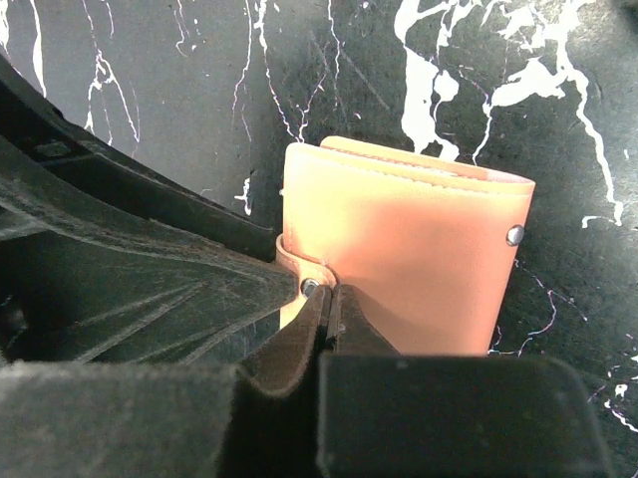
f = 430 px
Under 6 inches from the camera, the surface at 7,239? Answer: yes
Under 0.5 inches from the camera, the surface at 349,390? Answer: no
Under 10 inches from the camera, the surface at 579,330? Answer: yes
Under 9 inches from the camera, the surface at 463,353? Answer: yes
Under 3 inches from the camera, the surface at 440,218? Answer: no
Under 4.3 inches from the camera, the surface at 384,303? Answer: no
